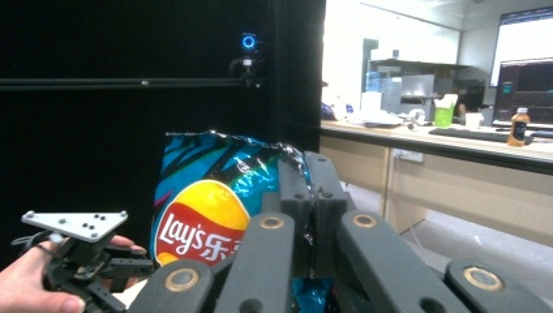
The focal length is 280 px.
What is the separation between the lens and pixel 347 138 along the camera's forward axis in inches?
51.36

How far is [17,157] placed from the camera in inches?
39.44

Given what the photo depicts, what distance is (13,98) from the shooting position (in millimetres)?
960

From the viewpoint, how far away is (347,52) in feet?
12.552

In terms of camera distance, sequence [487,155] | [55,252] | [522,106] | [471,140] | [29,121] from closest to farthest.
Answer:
[55,252] → [487,155] → [29,121] → [471,140] → [522,106]

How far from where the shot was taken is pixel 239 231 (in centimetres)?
11.7

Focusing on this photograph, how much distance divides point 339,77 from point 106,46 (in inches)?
123.67

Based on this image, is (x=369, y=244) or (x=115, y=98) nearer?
(x=369, y=244)

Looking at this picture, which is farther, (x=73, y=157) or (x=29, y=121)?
(x=73, y=157)

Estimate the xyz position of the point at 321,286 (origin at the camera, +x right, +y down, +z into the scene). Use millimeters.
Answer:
(14, 41, 89)

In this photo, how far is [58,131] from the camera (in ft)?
3.453

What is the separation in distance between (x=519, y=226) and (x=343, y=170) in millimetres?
952

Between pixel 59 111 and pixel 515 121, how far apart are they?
1829 mm

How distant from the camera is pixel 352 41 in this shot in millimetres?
3862

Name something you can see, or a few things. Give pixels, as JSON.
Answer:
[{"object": "chip bag", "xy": [202, 215]}]

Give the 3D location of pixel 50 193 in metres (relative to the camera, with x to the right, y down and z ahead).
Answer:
(-0.863, 0.139, 1.074)

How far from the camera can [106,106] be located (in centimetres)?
112.9

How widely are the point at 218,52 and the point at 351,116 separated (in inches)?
42.42
